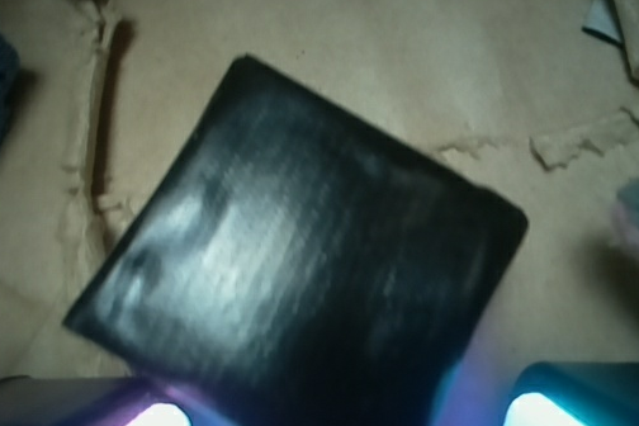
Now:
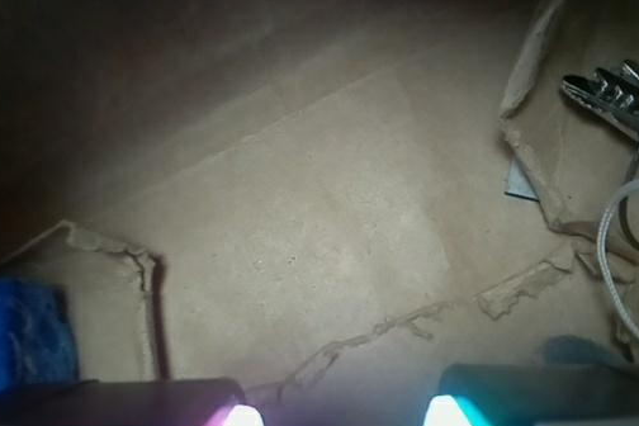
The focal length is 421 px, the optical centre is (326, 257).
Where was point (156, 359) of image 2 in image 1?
[95, 141]
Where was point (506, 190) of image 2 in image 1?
[584, 26]
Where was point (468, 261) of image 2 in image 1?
[526, 95]
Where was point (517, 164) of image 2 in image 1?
out of view
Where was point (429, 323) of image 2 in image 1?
[462, 159]
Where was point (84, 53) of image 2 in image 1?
out of view
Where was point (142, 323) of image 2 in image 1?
[88, 92]
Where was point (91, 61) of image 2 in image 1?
out of view
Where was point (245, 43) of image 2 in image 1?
out of view
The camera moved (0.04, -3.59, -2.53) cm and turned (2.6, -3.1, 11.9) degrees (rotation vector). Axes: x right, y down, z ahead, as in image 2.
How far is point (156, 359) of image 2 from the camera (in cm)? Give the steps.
Same point in image 1: (95, 141)
Lens distortion: too large to triangulate
Depth by eye ≈ 10.7 cm
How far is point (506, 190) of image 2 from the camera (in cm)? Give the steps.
Same point in image 1: (584, 26)
Lens distortion: too large to triangulate
Depth by eye ≈ 10.4 cm
